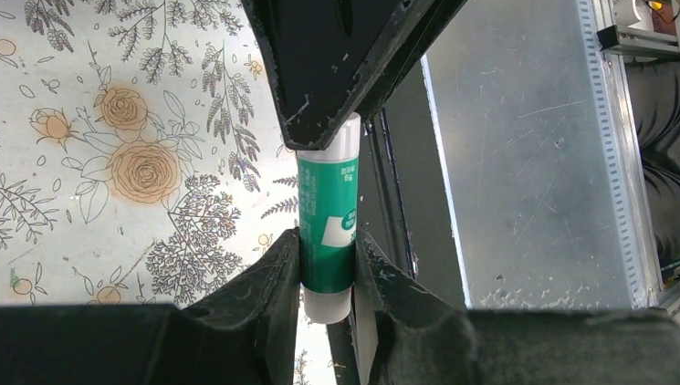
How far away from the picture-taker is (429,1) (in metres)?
0.08

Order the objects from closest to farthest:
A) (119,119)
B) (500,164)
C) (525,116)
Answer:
(119,119), (500,164), (525,116)

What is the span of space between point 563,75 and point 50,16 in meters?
0.56

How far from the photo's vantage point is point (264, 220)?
285 millimetres

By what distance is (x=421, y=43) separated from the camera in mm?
121

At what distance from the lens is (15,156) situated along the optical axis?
210mm

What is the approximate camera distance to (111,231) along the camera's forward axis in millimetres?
232

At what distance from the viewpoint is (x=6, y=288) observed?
20.3 cm

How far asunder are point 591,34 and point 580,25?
3.2 cm

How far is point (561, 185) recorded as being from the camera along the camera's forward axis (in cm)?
50.2

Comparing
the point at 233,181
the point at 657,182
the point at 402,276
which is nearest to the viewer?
the point at 402,276

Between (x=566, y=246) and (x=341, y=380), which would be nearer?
(x=341, y=380)

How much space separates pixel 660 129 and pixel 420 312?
0.90m

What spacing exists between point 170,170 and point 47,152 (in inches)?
2.61

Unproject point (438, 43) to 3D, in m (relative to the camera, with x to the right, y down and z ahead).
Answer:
(0.100, -0.152, 0.400)

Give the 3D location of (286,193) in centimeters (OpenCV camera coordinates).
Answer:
(-4.1, 0.1, 29.6)

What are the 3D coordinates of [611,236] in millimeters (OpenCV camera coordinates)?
(386, 63, 561)

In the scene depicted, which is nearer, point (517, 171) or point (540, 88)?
point (517, 171)

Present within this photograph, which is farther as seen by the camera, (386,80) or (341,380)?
(341,380)

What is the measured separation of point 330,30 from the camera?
0.09 m

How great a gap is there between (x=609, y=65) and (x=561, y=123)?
0.631 ft

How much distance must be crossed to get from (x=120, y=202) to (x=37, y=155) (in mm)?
50

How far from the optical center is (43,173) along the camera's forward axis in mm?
216
